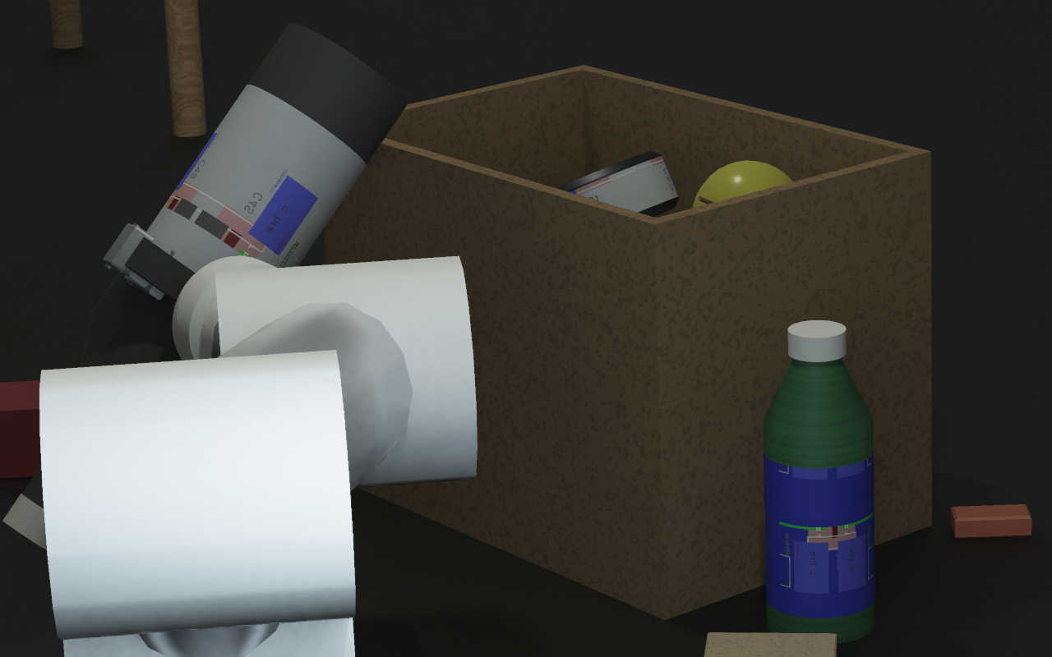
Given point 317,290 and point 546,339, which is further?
point 546,339

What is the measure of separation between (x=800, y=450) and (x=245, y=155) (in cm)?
32.5

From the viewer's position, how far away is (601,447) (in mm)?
1823

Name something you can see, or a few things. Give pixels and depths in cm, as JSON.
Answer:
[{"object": "bottle", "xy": [818, 492], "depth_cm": 174.6}]

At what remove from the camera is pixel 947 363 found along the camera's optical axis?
2202 millimetres

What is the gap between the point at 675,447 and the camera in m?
1.789

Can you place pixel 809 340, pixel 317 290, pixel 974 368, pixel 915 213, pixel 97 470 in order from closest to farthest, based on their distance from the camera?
pixel 97 470 < pixel 317 290 < pixel 809 340 < pixel 915 213 < pixel 974 368

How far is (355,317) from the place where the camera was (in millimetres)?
1542

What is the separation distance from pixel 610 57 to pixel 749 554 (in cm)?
127.1

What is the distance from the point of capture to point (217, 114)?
2.912 metres

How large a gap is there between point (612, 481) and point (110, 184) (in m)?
0.982

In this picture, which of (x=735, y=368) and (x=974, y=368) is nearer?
(x=735, y=368)

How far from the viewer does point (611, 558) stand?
183.8cm

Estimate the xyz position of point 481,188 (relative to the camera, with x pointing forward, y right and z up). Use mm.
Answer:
(1857, -25, 77)

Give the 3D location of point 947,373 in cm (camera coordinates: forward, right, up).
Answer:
(218.3, 27.1, -2.9)

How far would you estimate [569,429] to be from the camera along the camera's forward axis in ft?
6.042

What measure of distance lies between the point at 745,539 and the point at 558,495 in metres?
0.107

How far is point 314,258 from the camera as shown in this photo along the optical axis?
248.6 centimetres
